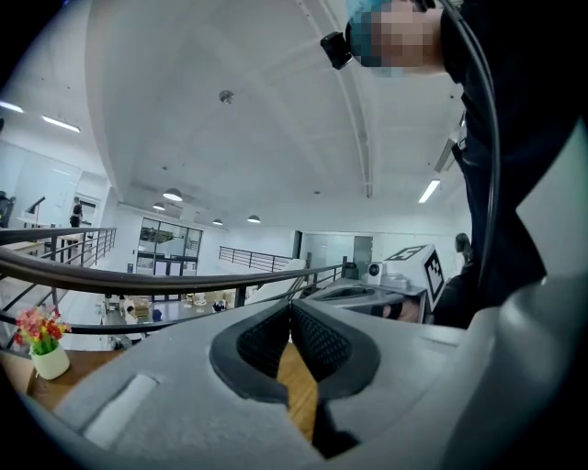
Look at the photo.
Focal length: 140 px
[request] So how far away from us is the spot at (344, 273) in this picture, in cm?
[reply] about 397.8 centimetres
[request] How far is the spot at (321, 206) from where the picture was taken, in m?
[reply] about 5.443 metres
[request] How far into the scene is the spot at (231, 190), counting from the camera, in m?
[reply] about 5.511 metres
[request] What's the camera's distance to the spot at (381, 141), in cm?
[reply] about 223.9 centimetres
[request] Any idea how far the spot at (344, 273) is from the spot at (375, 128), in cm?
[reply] about 372.1 centimetres
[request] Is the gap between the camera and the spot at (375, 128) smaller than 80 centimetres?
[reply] no
